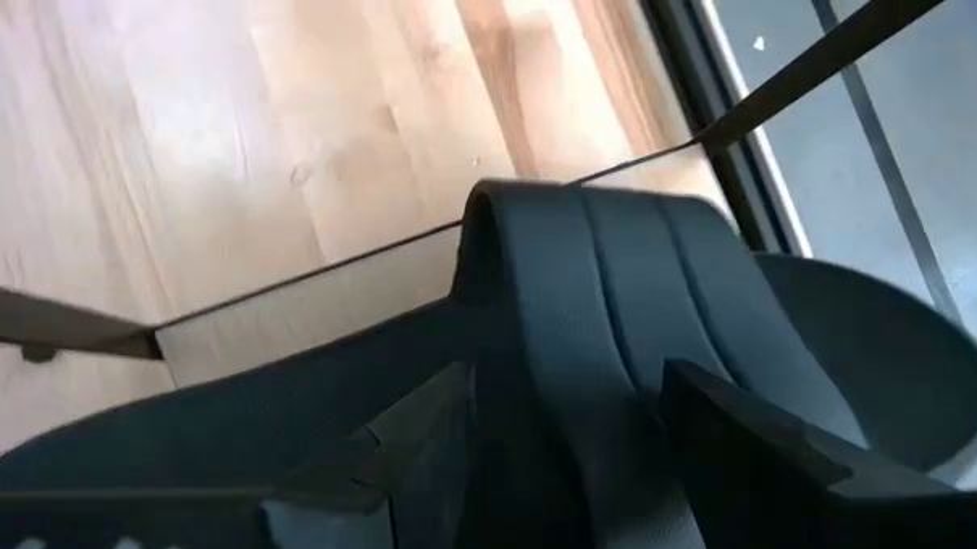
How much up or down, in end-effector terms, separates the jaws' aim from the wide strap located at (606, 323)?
You need 7 mm up.
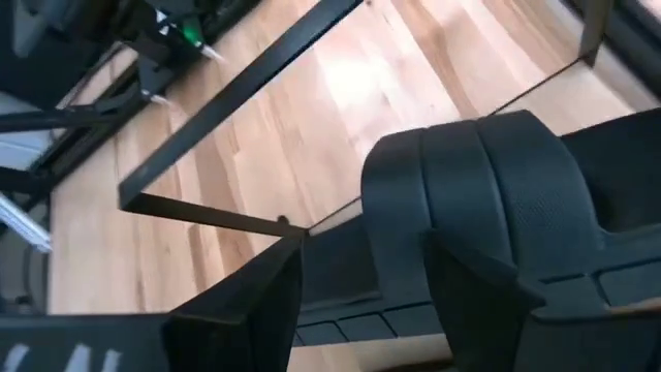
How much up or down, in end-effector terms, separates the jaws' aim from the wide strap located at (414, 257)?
You need 6 mm down.
